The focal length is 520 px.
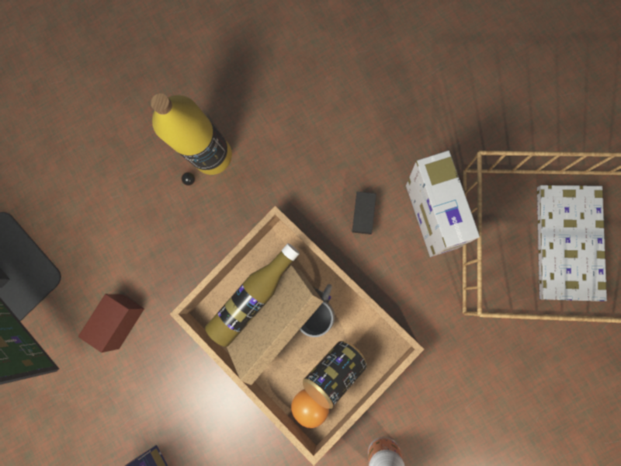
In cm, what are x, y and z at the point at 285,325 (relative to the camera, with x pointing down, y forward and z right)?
(16.7, 95.4, -4.6)

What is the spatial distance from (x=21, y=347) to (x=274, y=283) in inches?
18.81

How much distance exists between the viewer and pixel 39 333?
1.14 m

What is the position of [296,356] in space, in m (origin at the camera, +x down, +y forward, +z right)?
(0.255, 1.080, -0.028)

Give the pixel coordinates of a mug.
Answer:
(320, 318)

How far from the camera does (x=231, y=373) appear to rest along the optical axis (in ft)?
3.33

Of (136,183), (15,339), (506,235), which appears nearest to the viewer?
(15,339)

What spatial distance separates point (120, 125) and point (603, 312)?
1.10 meters

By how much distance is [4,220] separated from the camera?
1.17m

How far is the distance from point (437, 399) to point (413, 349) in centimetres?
12.7

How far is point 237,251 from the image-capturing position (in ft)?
3.43

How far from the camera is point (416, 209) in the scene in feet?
3.50

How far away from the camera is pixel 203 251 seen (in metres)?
1.13

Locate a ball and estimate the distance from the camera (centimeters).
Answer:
(188, 179), 112.3 centimeters

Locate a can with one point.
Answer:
[334, 374]

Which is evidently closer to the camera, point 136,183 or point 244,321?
point 244,321

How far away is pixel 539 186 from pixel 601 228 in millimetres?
144

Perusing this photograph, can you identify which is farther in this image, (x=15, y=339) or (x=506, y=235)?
(x=506, y=235)

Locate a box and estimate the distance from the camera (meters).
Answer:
(111, 322), 1.044 meters

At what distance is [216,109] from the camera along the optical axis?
116.8 centimetres

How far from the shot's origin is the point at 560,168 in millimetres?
1084
